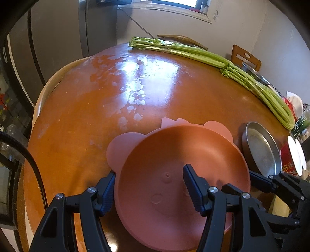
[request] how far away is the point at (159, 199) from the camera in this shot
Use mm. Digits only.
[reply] 109
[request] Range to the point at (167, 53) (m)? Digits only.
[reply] 0.354
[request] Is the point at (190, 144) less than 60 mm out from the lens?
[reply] no
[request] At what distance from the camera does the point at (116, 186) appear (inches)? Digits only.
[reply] 3.6
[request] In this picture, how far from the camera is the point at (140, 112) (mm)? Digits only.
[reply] 175
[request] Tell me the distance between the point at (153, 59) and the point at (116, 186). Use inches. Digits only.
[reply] 13.4
